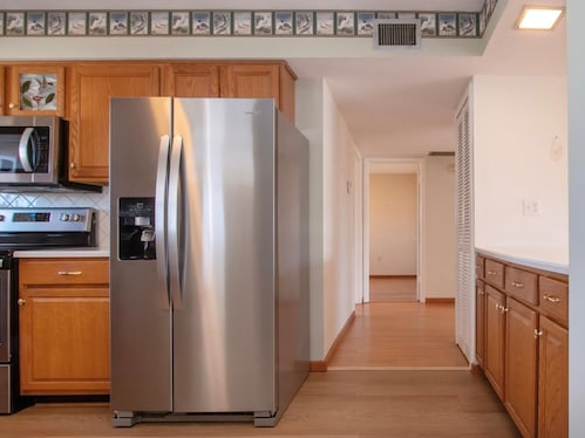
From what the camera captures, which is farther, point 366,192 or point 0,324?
point 366,192

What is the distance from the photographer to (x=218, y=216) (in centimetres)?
222

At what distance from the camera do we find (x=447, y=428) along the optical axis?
2.15m

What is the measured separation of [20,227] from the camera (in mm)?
2970

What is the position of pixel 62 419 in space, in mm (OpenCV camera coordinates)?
(-1273, 1117, 2393)

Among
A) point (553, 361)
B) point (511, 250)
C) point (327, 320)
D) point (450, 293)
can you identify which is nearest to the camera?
point (553, 361)

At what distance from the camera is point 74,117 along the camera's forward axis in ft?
9.44

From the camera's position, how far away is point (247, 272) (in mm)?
2216

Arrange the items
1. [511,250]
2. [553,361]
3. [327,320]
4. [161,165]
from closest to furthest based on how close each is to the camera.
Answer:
[553,361] → [161,165] → [511,250] → [327,320]

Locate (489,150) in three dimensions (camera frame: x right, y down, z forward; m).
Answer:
(1.43, -0.50, 3.07)

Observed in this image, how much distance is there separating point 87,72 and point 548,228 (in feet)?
11.0

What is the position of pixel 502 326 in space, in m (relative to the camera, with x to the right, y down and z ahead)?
(1.12, 0.57, 2.23)

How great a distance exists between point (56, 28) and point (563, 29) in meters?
3.06

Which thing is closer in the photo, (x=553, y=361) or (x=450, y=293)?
(x=553, y=361)

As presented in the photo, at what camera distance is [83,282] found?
8.34 feet

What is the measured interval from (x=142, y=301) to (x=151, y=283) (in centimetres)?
11

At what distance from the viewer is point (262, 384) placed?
7.22 feet

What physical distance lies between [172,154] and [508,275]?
1.81 m

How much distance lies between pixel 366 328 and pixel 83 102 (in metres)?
3.26

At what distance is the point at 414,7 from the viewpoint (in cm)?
269

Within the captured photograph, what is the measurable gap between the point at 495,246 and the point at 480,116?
95 cm

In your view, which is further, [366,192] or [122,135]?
[366,192]

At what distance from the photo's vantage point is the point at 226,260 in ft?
7.27
